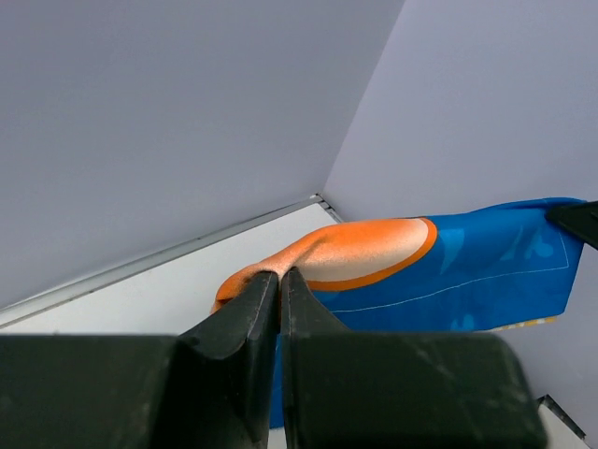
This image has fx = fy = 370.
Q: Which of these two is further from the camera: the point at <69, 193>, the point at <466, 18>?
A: point at <466, 18>
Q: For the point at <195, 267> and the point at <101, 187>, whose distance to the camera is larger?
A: point at <195, 267>
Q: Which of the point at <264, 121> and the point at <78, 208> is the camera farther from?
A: point at <264, 121>
